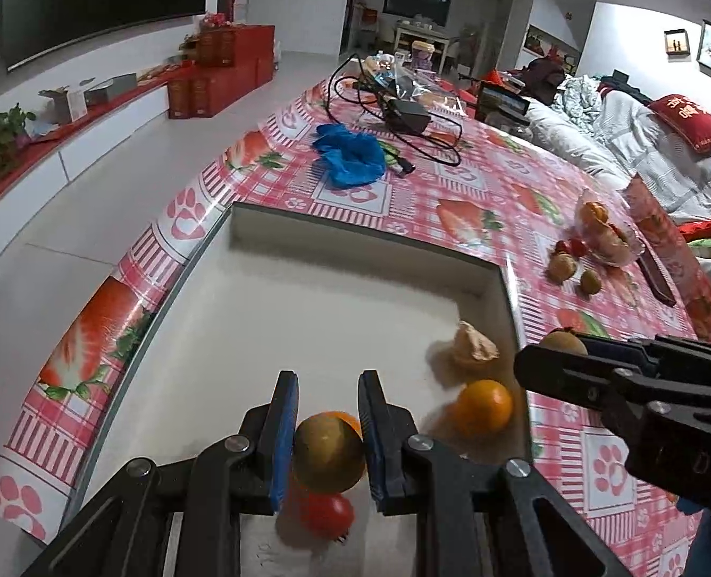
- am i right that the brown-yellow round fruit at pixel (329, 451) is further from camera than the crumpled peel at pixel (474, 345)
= no
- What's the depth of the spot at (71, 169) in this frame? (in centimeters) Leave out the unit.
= 99.1
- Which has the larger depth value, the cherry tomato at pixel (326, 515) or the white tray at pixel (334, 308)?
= white tray
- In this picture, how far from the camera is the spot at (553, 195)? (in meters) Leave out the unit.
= 0.445
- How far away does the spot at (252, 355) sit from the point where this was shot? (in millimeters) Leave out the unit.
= 181
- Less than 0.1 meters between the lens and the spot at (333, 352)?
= no
